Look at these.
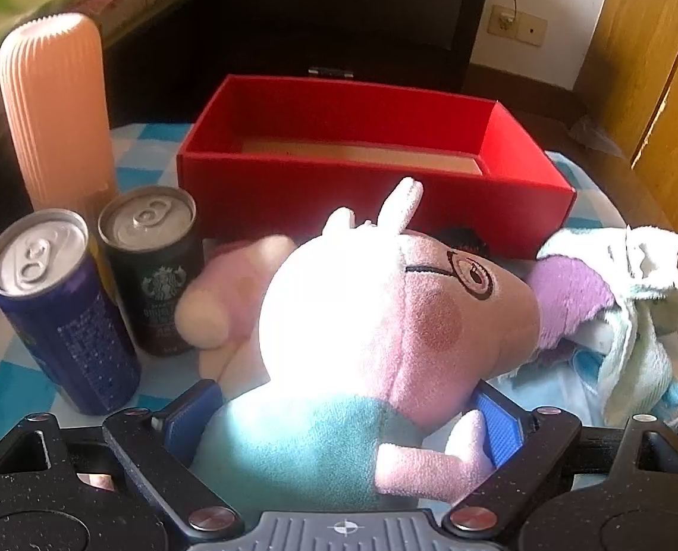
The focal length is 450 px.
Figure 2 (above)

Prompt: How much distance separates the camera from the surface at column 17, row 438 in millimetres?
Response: 73 millimetres

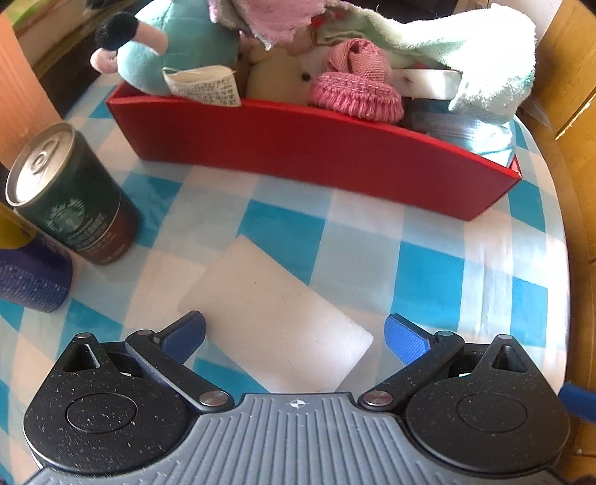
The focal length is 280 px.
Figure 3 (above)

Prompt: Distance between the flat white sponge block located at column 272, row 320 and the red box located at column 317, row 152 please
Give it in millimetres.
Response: 104 millimetres

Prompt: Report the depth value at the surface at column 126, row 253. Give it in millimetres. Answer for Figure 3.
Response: 169 millimetres

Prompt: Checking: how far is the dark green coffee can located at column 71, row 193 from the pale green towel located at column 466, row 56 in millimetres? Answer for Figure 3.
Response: 220 millimetres

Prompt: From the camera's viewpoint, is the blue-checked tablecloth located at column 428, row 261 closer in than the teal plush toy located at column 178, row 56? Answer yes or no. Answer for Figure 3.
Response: no

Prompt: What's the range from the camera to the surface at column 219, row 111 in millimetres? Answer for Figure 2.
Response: 354 millimetres

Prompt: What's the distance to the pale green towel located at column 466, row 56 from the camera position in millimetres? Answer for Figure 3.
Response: 107 millimetres

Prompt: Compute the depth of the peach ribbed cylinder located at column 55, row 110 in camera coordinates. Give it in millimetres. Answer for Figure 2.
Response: 173 millimetres

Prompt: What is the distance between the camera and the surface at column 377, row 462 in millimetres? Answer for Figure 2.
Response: 98 millimetres

